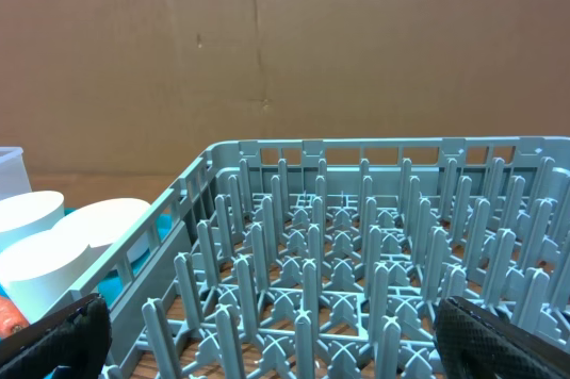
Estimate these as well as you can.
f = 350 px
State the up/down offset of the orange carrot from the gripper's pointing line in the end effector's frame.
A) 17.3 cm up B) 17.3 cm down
B
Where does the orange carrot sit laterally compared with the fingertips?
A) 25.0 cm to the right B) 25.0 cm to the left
B
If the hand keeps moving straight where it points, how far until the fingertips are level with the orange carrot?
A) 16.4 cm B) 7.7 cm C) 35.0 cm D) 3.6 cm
A
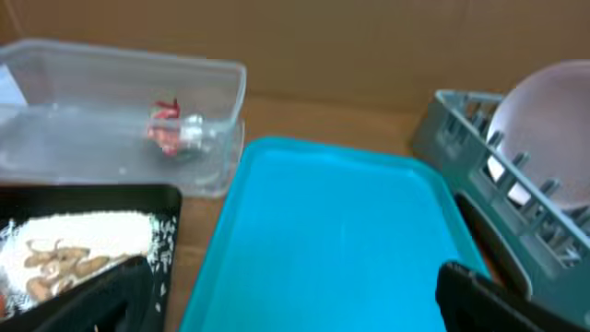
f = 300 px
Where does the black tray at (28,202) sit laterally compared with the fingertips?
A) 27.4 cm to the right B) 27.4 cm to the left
B
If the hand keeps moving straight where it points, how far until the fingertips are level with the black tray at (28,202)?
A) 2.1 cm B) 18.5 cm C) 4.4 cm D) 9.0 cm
B
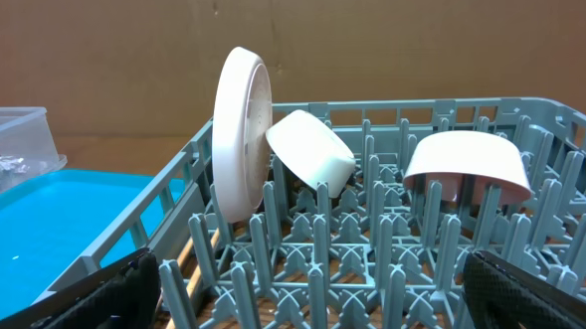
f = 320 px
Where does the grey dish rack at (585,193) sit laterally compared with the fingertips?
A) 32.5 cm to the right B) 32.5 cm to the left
A
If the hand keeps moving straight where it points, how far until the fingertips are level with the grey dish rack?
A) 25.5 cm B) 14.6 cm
A
